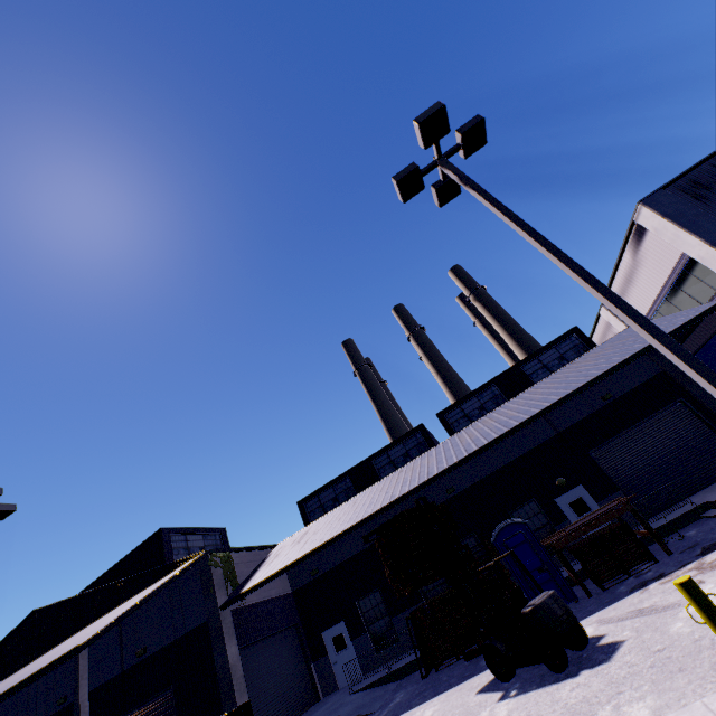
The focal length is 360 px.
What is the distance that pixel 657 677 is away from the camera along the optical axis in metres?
5.55

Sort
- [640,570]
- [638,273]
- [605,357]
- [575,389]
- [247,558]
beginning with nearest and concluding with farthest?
[640,570] < [575,389] < [605,357] < [638,273] < [247,558]

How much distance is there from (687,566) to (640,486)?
29.3ft

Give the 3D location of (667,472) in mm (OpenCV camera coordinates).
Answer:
(14473, 5365, 16750)

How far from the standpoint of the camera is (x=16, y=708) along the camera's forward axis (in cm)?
1802

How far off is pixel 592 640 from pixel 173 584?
17549mm

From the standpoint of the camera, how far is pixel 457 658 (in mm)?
12875

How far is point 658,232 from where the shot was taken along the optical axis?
14336 millimetres

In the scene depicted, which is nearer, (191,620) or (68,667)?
(191,620)

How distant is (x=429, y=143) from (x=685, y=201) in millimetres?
12246

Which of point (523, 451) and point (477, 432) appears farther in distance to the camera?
point (523, 451)

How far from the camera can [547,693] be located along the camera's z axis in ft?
22.9

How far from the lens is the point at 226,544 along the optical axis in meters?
22.9

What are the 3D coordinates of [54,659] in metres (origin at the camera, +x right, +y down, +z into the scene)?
(-9.30, 9.23, 10.96)

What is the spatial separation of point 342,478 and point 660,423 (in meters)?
18.7

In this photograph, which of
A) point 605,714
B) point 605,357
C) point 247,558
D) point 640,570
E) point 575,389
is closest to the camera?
point 605,714

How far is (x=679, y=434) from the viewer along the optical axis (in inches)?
674

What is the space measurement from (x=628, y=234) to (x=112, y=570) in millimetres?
30912

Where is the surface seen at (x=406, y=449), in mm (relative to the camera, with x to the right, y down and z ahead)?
(3375, 6323, 24828)

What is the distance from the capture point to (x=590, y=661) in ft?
23.8

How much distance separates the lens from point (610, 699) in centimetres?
566

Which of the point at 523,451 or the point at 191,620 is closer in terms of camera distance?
the point at 191,620

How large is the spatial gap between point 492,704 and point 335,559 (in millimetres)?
14157
